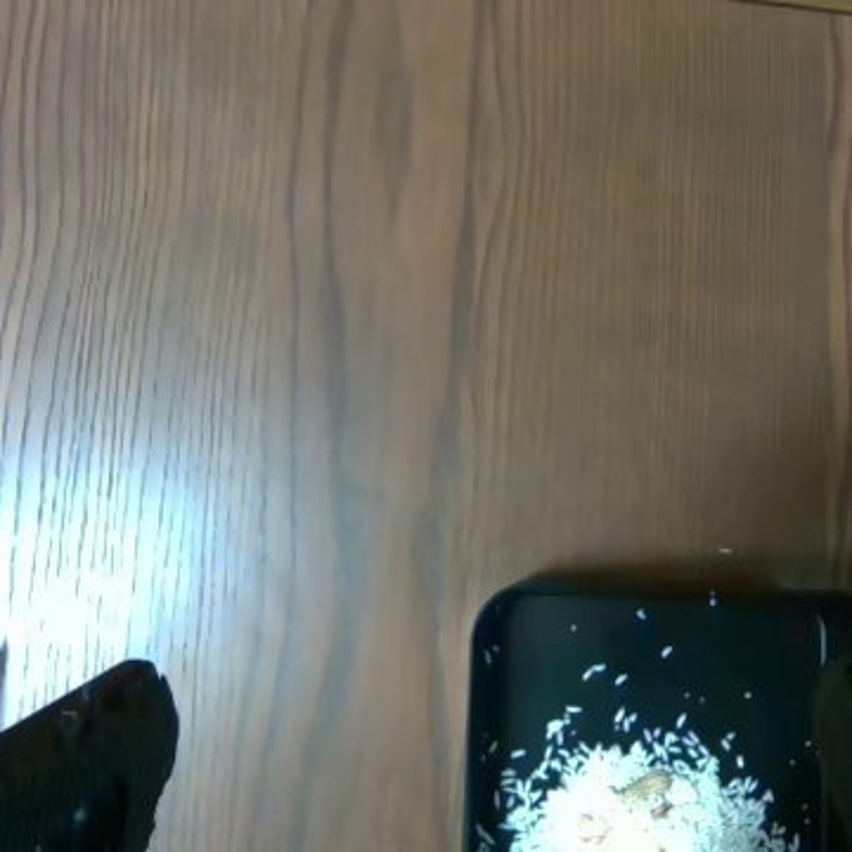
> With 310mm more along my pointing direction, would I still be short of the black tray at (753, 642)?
No
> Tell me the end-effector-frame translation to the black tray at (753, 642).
129mm to the right / 184mm down / 217mm forward
